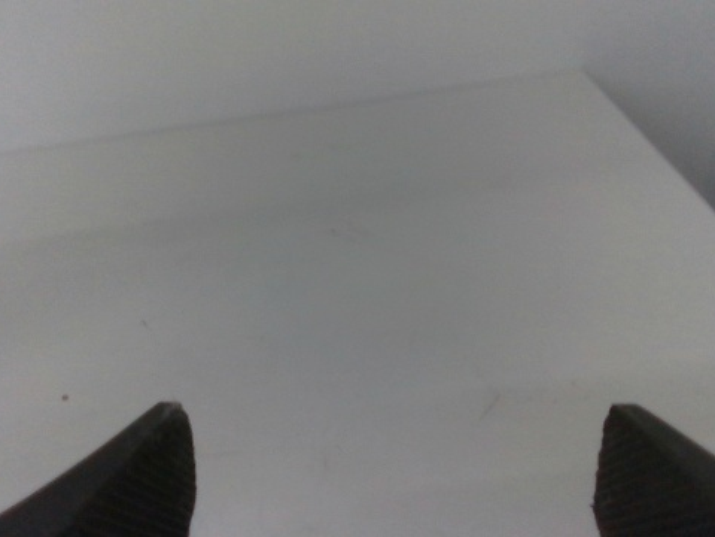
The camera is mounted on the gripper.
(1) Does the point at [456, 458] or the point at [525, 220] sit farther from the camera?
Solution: point at [525, 220]
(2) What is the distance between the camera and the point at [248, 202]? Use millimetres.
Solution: 500
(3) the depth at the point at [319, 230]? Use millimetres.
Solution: 448
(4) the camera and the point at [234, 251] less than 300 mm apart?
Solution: no
